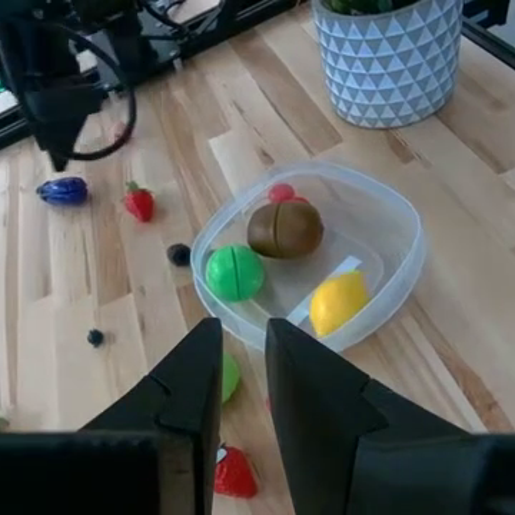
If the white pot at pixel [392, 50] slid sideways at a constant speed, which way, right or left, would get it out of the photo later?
left
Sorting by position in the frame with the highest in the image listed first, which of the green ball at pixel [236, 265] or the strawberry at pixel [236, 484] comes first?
the green ball
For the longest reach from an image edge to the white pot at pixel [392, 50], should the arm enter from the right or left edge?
left
